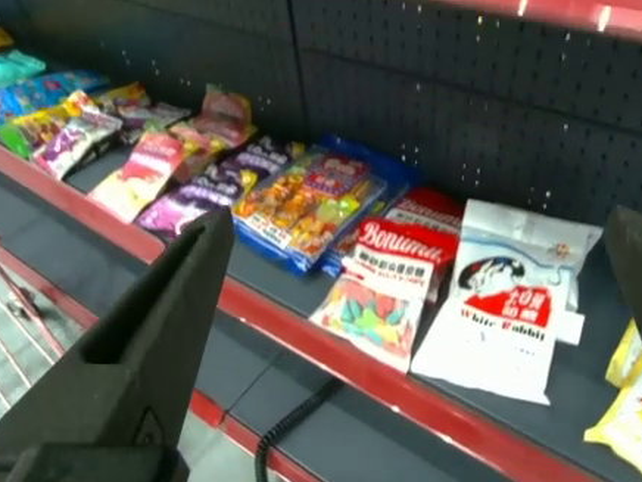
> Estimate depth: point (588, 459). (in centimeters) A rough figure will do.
Approximately 42 centimeters.
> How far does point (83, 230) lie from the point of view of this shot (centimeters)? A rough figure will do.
Approximately 133 centimeters.
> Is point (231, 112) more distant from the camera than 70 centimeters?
Yes.
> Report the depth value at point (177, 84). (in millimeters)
Approximately 971 millimeters.
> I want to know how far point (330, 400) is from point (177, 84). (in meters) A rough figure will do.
Approximately 0.67 meters.
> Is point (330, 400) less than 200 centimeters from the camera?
Yes.
